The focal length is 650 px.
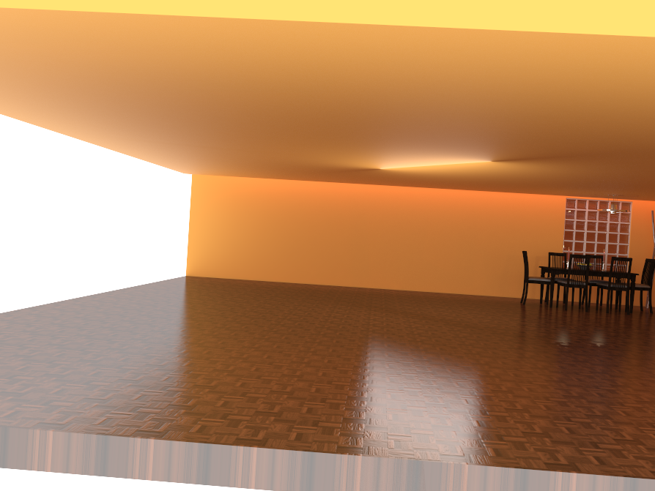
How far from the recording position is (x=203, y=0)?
2.61 meters

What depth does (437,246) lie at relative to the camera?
10.9 m

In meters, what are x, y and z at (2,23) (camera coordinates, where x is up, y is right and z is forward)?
(0.98, -1.43, 2.90)

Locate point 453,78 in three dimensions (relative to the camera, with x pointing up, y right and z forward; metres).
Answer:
(0.86, 0.65, 3.33)

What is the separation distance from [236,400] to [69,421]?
0.81m

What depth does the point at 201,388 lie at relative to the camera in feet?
11.5

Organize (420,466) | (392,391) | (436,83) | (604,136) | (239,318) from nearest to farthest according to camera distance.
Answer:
(420,466), (436,83), (392,391), (604,136), (239,318)

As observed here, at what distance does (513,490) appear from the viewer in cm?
254

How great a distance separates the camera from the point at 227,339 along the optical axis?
5.08 metres

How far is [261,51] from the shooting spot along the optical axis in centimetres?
307

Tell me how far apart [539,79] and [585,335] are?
4.09m

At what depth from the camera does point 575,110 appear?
3.90m

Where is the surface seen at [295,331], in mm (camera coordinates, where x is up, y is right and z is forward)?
(-753, -279, 5733)

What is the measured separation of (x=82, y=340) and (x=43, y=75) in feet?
6.16

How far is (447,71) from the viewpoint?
3.19 meters

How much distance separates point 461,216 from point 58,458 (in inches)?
351

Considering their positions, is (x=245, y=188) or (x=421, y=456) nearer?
(x=421, y=456)

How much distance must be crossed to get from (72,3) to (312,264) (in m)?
8.52

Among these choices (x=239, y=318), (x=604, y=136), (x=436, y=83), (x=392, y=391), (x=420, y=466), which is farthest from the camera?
(x=239, y=318)

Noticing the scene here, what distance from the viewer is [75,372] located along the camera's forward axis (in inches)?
147

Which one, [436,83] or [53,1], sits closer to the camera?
[53,1]

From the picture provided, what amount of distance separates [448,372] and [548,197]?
7.20 m
